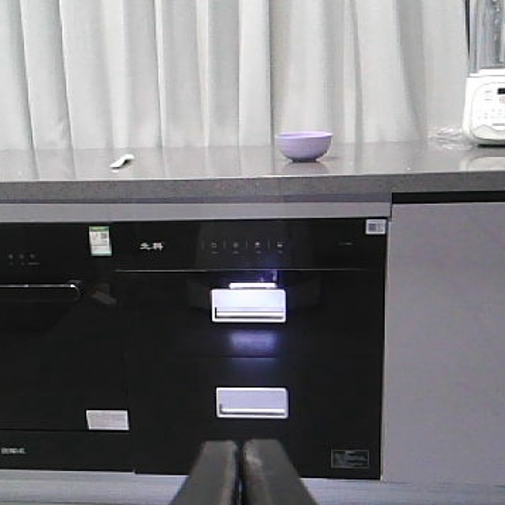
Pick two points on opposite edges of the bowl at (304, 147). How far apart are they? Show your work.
Real span ≈ 11.0 cm
Endpoints: (279, 147), (328, 147)
Span in pixels = 328 - 279 = 49 px
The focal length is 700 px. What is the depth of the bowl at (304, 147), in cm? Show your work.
Depth = focal length * real span / span in pixels = 700 * 11.0 / 49 = 157.1 cm
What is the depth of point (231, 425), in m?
1.617
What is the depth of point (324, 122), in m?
1.947
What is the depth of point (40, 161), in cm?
177.0
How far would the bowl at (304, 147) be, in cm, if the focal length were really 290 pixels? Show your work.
Depth = focal length * real span / span in pixels = 290 * 11.0 / 49 = 65.1 cm
